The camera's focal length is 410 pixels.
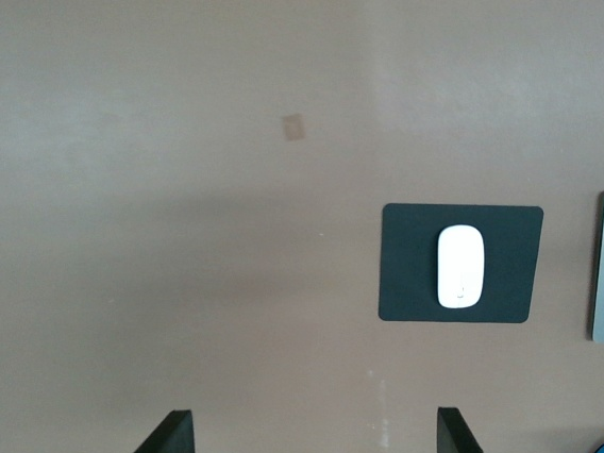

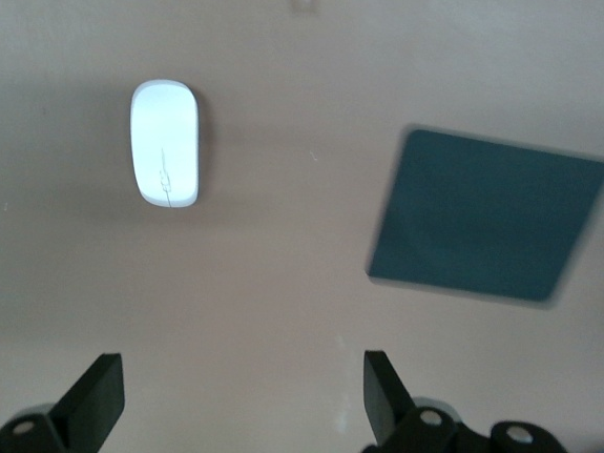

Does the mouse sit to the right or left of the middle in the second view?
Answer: left
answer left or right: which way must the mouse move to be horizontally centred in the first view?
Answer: left
